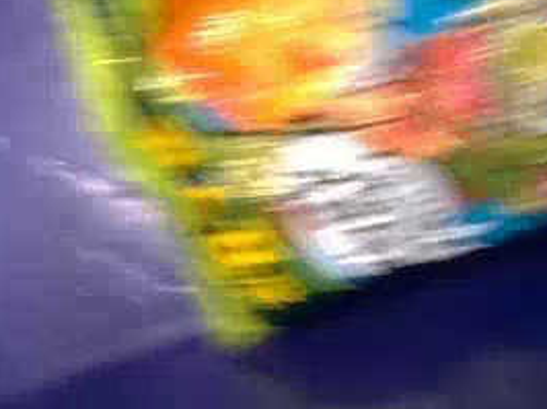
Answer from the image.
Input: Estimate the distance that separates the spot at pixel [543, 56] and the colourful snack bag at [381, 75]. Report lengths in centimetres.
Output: Approx. 3.8 centimetres.
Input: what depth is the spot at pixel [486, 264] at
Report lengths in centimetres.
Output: Approx. 22.8 centimetres.
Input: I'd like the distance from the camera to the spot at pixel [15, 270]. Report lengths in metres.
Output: Approx. 0.304 metres.
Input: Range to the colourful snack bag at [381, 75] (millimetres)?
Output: Approx. 207 millimetres.
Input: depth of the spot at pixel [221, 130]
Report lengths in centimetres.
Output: Approx. 22.3 centimetres.
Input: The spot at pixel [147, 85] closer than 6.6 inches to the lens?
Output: No.
